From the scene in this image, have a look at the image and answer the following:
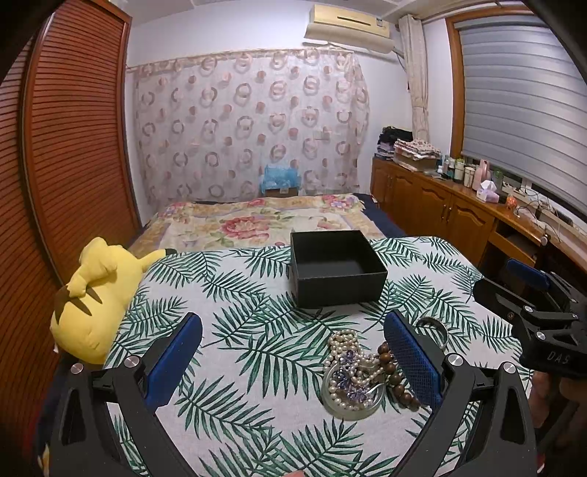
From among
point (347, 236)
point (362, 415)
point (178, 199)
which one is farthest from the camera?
point (178, 199)

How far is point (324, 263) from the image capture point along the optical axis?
0.404 meters

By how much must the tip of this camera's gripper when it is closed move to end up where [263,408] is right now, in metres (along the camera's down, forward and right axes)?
(0.129, 0.059, -0.031)

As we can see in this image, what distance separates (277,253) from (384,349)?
0.274m

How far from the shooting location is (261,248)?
452 mm

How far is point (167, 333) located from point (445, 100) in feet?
7.850

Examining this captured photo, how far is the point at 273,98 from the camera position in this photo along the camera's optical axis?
1.730 meters

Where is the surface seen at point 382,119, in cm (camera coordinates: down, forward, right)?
(-135.6, 192.8, 92.6)

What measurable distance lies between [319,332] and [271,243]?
77.9 cm

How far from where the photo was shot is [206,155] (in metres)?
1.871

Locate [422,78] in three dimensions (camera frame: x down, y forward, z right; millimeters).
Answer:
(-1641, 1421, 1234)

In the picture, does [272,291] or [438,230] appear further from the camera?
[438,230]

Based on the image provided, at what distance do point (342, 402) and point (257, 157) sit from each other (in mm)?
2114

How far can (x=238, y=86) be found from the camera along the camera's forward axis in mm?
1611

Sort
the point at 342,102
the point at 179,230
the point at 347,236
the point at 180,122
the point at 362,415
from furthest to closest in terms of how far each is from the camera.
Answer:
1. the point at 342,102
2. the point at 180,122
3. the point at 179,230
4. the point at 347,236
5. the point at 362,415

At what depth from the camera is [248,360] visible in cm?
24.2

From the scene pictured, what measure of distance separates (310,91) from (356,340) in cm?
217.0

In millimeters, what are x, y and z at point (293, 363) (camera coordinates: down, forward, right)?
(133, 240, 0)

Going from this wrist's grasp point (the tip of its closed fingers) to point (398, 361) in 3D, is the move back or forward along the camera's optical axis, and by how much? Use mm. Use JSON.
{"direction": "back", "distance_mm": 41}

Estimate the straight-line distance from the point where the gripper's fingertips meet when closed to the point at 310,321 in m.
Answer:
0.179

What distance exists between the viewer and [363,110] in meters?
1.860

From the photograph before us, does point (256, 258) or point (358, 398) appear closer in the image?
point (358, 398)

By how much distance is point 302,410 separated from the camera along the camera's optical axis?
18.9cm

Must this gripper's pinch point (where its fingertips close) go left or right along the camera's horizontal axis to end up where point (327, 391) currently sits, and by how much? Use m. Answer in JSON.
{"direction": "right", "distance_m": 0.036}

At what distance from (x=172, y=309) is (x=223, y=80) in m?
2.095

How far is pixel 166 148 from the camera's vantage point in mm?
1746
